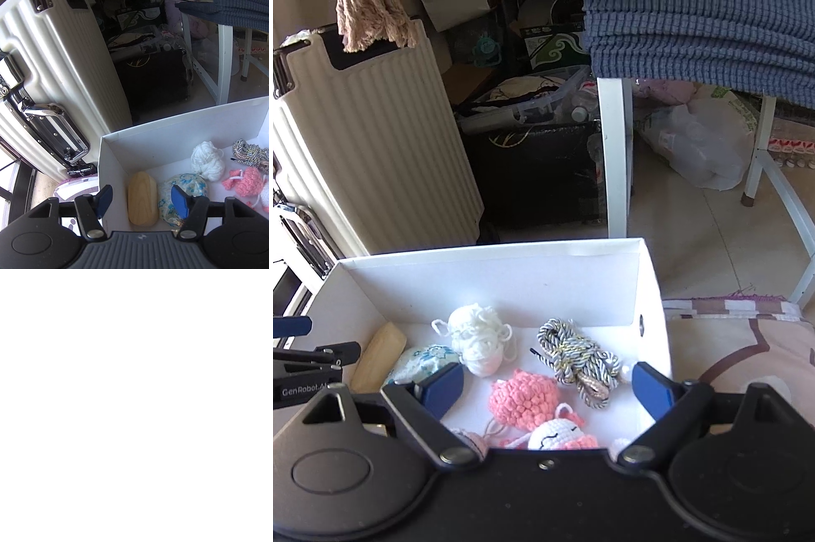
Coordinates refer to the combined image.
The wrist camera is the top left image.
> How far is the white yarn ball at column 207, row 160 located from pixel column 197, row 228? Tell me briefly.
About 7.3 in.
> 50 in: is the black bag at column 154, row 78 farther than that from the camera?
No
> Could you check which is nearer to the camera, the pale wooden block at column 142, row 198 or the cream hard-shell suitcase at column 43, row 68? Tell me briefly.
It looks like the cream hard-shell suitcase is nearer.
